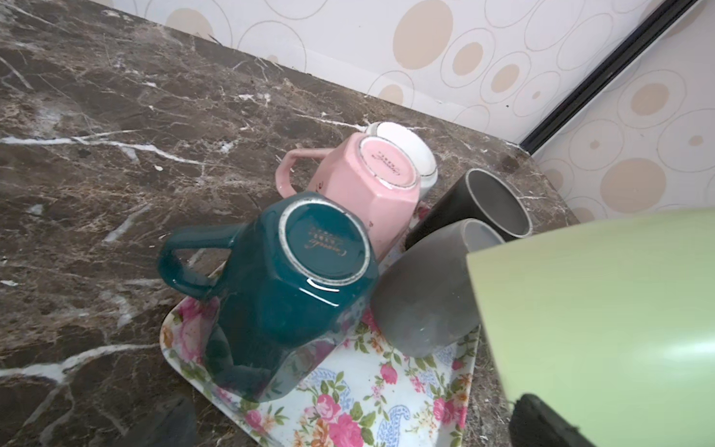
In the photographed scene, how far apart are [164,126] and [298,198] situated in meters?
0.22

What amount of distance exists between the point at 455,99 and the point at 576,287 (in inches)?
24.55

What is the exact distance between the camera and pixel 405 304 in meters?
0.26

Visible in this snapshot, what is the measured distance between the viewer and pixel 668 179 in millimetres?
621

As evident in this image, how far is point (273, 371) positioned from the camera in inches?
6.75

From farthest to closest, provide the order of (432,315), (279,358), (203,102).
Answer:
1. (203,102)
2. (432,315)
3. (279,358)

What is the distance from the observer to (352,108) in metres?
0.49

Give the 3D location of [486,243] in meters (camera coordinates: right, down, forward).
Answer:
(0.096, 0.014, 0.244)

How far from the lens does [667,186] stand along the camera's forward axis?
62.2 cm

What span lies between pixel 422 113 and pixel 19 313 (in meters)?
0.58

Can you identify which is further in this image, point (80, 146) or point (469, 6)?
point (469, 6)

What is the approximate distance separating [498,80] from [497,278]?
652 mm

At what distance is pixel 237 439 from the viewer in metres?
0.19

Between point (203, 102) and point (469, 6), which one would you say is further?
point (469, 6)

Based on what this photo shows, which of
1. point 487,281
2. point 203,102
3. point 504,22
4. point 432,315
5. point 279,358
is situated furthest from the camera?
point 504,22

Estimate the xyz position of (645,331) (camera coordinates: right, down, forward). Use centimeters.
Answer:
(8.6, 3.1, 9.8)

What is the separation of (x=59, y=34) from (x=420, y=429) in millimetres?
454

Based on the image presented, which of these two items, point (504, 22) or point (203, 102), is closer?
point (203, 102)

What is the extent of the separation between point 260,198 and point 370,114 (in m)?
0.27

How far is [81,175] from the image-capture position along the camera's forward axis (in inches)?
9.21

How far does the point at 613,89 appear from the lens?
70.2cm

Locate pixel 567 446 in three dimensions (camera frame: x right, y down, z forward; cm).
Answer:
(4.6, 4.6, 7.2)

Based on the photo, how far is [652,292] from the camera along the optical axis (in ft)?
0.33
